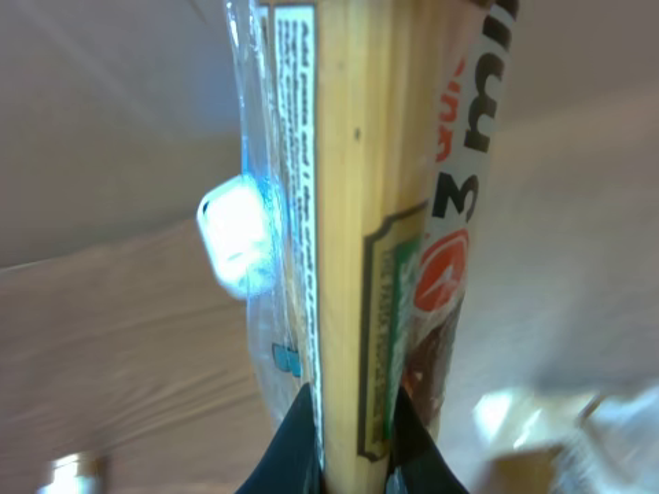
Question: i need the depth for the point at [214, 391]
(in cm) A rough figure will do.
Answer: 55 centimetres

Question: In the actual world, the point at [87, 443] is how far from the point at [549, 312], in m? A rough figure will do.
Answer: 0.58 metres

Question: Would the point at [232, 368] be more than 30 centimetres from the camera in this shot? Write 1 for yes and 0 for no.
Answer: 1

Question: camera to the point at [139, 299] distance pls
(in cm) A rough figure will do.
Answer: 67 centimetres

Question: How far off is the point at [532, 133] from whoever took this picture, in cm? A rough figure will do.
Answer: 54 centimetres

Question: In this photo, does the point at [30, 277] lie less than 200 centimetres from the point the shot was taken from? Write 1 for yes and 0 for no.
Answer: 1

